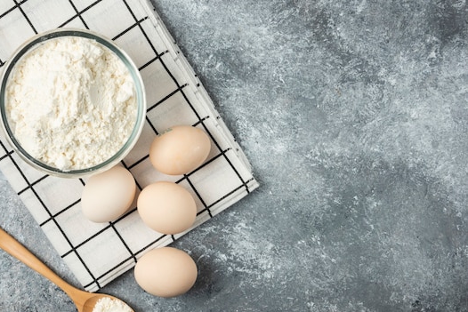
Find the depth of the white flour in bowl located at (x=71, y=102). Reply in plain English.

Maybe 25.2 inches.

Say the depth of the brown egg located at (x=165, y=272). Reply in plain English.

Approximately 27.4 inches.

Let me know whether the spoon handle located at (x=19, y=252) is farther from the camera than 50 inches.

No.

Need depth of the surface at (x=321, y=109) from the camera. Reply in plain English.

Somewhere near 29.2 inches.

Depth estimate for the surface at (x=68, y=11), please. Reply in plain English.

Estimated at 27.7 inches.

Find the real distance, not the image one, between the wooden spoon located at (x=50, y=275) and the brown egg located at (x=165, y=272). Reply in plain English.

Roughly 4.6 inches.

